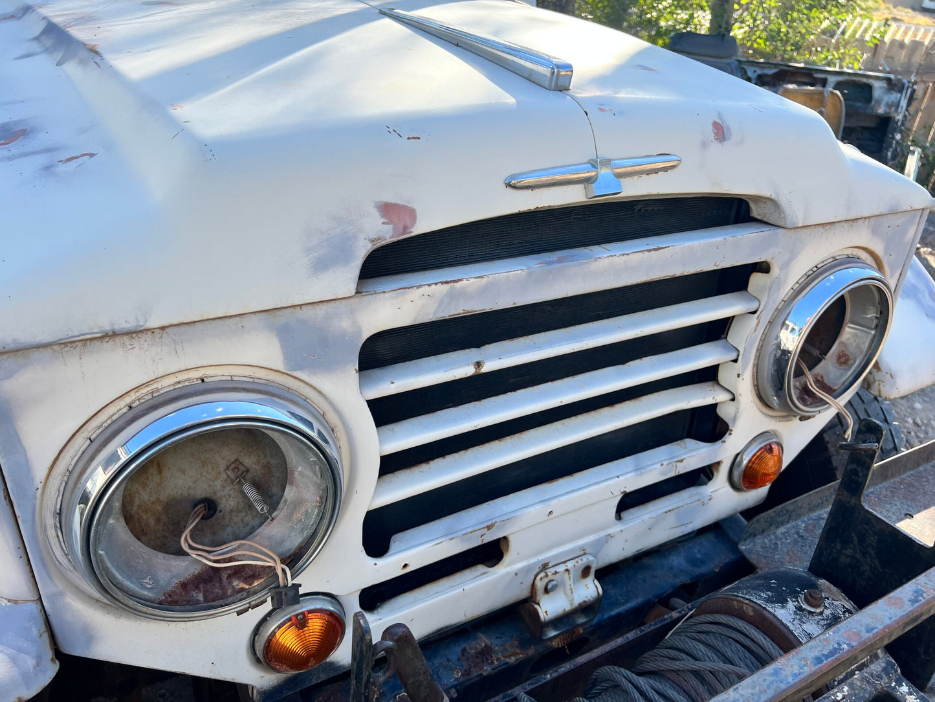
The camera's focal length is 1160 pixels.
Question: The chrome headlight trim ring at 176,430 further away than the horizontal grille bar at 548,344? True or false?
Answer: false

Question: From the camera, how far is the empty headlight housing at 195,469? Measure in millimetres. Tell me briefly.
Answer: Looking through the camera, the empty headlight housing at 195,469 is about 850 mm away.

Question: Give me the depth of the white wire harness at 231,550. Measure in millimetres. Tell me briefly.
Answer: The estimated depth of the white wire harness at 231,550 from the camera is 866 mm.

